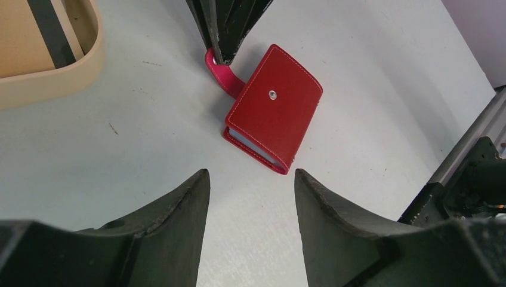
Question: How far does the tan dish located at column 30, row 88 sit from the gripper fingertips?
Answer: 14.7 cm.

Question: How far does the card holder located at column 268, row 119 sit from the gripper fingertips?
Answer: 9.0 cm.

